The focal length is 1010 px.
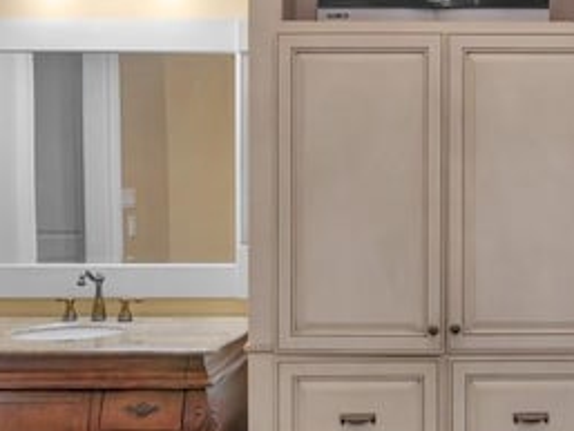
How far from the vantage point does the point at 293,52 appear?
2780 millimetres

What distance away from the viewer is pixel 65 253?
11.6 feet

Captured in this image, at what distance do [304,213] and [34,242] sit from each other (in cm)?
117

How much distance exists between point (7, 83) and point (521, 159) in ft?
5.92

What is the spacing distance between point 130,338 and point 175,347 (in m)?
0.24

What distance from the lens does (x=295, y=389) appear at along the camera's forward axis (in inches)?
111

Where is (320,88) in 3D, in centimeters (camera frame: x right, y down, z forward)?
(9, -35, 277)

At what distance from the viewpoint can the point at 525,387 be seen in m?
2.73

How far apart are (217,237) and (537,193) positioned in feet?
3.94

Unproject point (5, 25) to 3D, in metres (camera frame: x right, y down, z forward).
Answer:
(-0.92, -0.63, 3.54)

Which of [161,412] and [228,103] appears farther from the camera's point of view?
[228,103]

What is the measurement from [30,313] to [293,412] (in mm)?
1183

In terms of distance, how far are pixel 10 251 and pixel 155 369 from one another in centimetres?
96

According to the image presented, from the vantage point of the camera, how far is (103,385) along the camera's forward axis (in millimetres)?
2874

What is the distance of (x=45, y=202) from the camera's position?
3.55 m

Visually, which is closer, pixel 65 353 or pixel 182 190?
pixel 65 353

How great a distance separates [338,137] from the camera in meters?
2.77

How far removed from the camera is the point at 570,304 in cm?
270

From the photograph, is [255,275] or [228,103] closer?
[255,275]

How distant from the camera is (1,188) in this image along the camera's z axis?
3.57 metres

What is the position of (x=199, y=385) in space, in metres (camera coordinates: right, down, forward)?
(-0.23, 0.46, 2.83)
